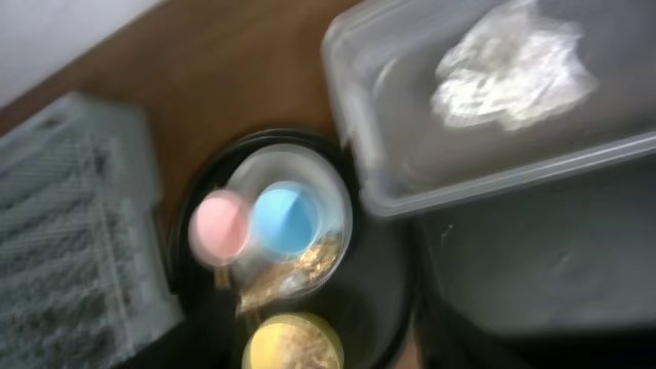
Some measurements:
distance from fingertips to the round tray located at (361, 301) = 32.9 centimeters
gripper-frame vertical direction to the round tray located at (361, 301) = down
